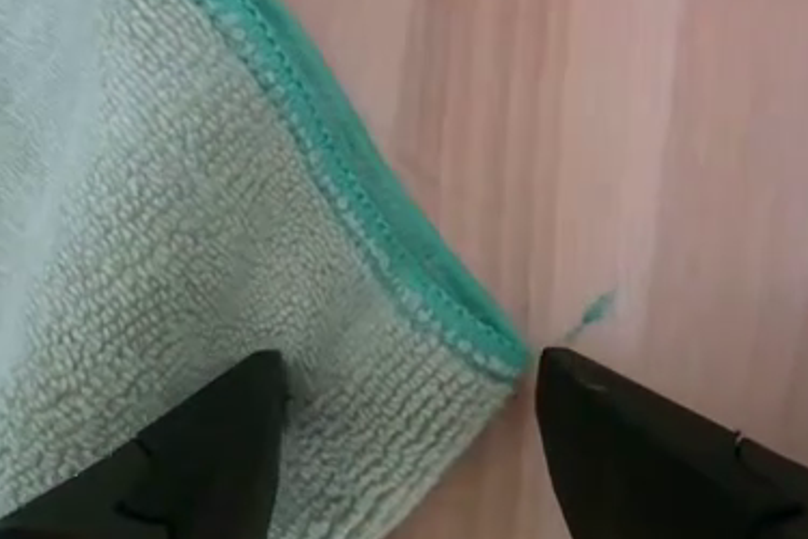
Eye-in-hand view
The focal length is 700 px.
The straight-line distance between the gripper tips and the teal towel at (26, 192) is 3 in.
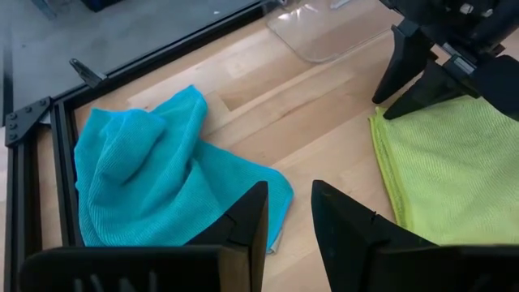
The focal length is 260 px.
The straight-line distance between the gripper tips and the cloth at (448, 150) is 9 in.
